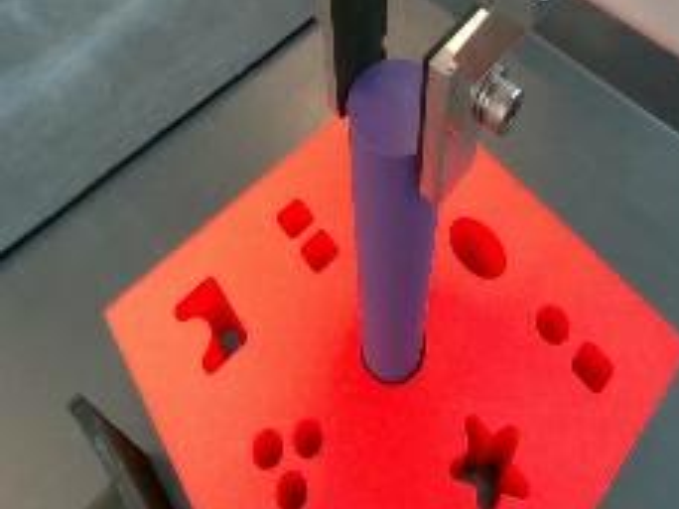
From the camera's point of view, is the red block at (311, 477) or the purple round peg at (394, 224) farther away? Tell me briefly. The red block is further away.
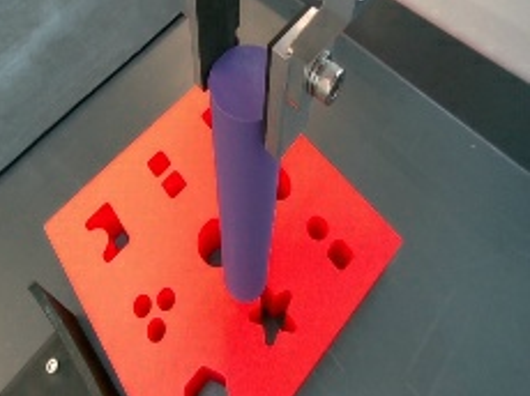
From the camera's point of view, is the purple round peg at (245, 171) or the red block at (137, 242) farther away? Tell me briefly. The red block is further away.
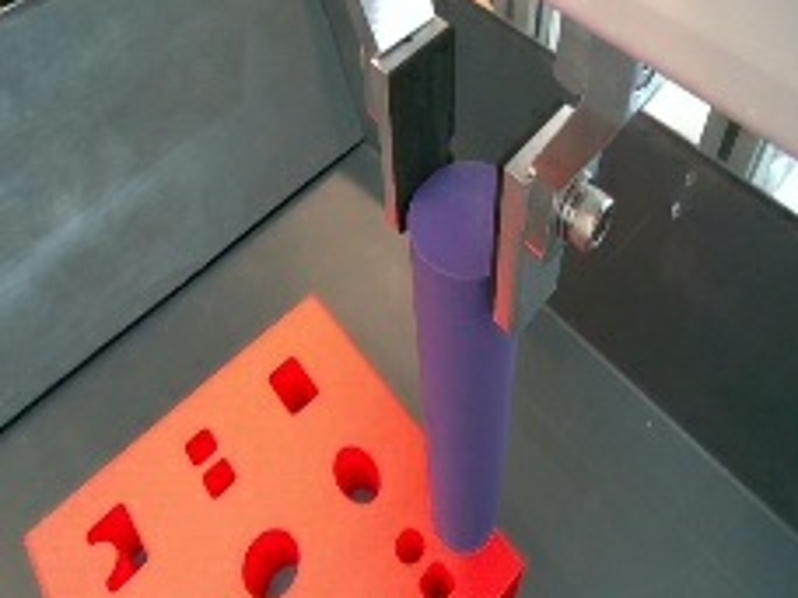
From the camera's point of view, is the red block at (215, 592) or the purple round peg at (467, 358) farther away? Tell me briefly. The red block is further away.
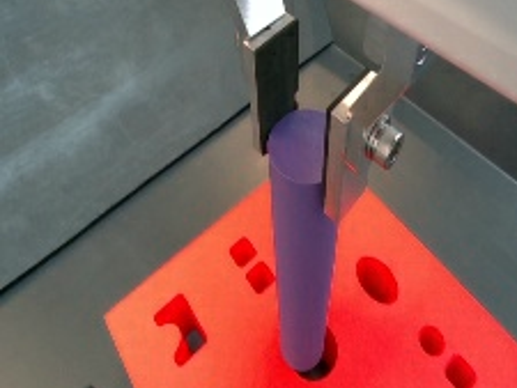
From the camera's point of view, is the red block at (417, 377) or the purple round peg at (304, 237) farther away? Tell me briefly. The red block is further away.
